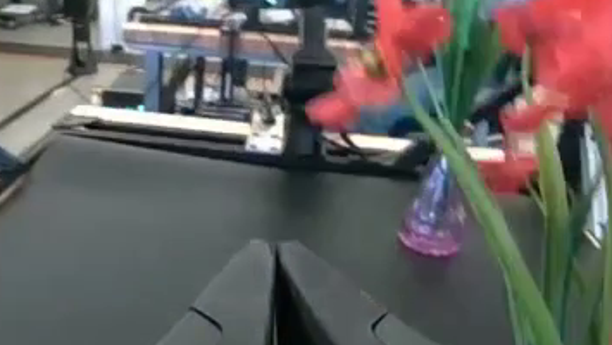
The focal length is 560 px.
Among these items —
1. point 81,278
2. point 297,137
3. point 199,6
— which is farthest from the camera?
point 199,6

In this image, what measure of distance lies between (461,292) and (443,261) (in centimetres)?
5.6

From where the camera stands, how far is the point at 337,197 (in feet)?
2.428

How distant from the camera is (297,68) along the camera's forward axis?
0.769m

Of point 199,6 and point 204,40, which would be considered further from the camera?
point 199,6

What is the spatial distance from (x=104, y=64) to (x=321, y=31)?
4.056 m

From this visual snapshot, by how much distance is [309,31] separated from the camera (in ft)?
2.539

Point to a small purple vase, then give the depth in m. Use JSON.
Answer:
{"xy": [433, 209], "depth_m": 0.632}

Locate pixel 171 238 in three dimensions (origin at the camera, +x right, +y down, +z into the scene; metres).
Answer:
(-0.147, 0.072, 0.596)

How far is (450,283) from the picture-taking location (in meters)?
0.592

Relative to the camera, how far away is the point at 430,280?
590 millimetres

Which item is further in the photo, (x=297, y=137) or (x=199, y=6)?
(x=199, y=6)

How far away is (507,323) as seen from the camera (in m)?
0.542

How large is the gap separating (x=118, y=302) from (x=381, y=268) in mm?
271

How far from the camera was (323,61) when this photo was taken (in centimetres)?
77.1

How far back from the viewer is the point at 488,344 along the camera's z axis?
1.679 feet

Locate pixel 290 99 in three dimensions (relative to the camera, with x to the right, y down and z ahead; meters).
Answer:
(-0.024, -0.101, 0.776)

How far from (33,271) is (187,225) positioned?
17.7 centimetres
